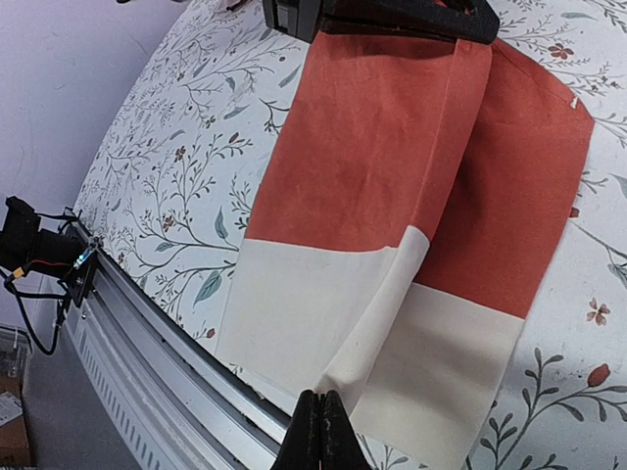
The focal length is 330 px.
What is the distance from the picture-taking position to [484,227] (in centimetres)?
13.4

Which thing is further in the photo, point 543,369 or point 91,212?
point 91,212

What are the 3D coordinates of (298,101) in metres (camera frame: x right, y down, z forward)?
(-0.011, -0.089, 0.214)

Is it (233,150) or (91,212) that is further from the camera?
(91,212)

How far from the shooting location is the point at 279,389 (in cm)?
16.6

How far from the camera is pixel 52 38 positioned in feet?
1.39

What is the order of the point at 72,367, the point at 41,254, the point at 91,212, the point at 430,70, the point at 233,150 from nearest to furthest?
the point at 430,70, the point at 233,150, the point at 72,367, the point at 41,254, the point at 91,212

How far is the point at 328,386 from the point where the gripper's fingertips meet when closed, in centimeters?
0.7

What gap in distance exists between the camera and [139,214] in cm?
32.1

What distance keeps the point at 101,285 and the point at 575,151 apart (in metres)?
0.43

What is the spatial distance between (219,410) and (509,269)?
18.0 centimetres

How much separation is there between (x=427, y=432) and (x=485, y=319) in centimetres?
5.5

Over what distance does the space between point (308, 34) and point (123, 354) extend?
295 mm

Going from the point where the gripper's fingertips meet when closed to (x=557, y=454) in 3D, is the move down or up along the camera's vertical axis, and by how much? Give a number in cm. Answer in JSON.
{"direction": "down", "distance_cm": 3.6}

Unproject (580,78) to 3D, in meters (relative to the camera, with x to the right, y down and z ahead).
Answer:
(0.141, -0.082, 0.125)

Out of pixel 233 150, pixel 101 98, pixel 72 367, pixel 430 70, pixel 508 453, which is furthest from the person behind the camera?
pixel 101 98

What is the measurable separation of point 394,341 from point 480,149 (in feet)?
0.33

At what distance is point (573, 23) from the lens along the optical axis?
0.434ft

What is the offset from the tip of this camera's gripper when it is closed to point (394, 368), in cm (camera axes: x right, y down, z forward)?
(3.4, 0.9, 4.6)

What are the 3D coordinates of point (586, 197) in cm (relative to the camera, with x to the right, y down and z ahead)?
(12.0, -1.6, 11.3)

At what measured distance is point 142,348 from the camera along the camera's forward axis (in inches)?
9.68

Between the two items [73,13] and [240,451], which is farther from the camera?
[73,13]

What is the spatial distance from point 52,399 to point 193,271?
39.6cm

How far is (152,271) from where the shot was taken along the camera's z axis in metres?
0.27

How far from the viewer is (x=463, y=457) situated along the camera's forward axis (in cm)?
10.8

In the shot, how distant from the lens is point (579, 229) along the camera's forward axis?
0.11m

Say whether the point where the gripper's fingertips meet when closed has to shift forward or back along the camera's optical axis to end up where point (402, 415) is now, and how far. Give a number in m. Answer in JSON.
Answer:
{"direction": "forward", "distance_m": 0.036}
